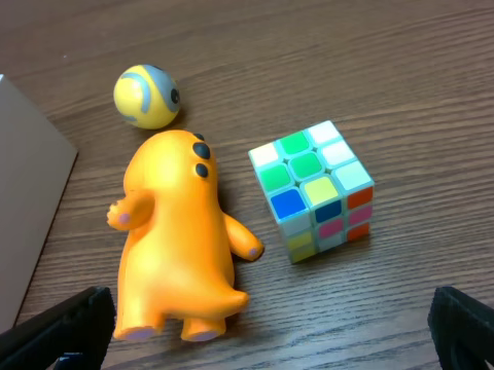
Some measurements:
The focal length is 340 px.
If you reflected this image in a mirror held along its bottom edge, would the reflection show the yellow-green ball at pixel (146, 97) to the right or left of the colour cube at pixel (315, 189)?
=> Left
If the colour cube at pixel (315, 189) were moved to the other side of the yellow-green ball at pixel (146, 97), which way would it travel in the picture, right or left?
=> Left
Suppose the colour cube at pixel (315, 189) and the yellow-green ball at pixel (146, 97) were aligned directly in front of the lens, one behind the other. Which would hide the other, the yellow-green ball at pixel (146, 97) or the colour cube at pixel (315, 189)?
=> The colour cube
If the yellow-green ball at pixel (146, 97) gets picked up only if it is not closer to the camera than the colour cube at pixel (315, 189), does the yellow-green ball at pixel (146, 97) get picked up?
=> Yes
